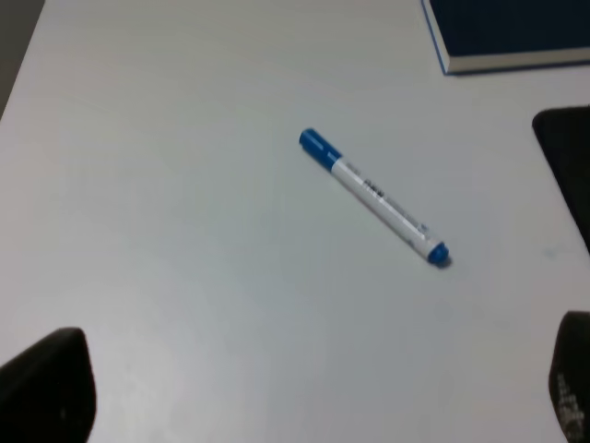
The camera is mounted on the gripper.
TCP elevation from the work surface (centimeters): 21.0
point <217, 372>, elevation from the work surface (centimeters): 0.0
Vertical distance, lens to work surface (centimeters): 33.1
